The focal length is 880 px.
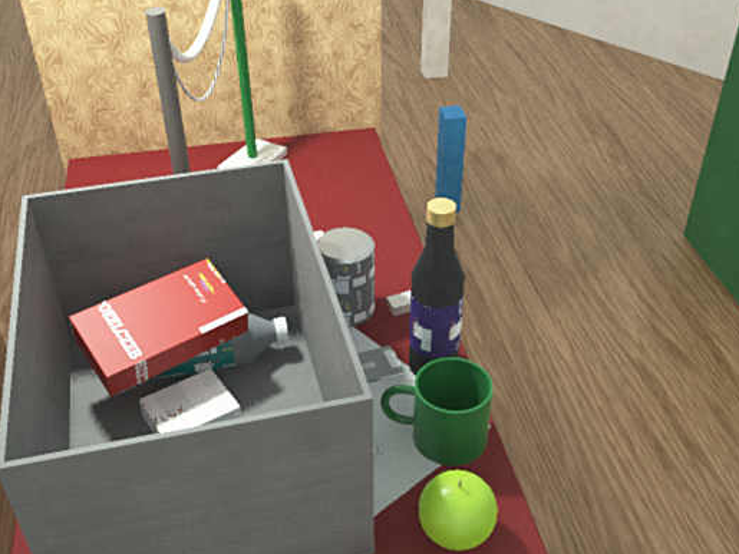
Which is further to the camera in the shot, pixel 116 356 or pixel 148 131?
pixel 148 131

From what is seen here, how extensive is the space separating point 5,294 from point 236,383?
5.235 ft

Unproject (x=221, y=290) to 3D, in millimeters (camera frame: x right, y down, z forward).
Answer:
(-171, 16, 1016)

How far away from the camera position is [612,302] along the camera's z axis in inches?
92.67

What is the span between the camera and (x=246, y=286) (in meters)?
1.122

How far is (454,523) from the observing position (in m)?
0.825

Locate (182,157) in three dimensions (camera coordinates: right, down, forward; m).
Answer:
(-0.268, -0.172, 1.264)

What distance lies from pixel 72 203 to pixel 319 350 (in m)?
0.325

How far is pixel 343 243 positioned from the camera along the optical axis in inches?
42.80

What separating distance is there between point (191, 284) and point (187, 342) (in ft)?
0.262

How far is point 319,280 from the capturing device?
2.917ft

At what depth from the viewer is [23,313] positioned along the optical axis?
2.775ft

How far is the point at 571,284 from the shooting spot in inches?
95.01

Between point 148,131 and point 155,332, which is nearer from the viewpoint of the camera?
point 155,332

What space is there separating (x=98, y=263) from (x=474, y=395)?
469 mm

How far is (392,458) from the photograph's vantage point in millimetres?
958

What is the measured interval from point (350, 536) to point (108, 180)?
817 mm

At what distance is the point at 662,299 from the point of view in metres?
2.362

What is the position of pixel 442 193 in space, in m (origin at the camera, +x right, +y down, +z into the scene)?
(0.218, -0.251, 2.638)

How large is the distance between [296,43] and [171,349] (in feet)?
2.171
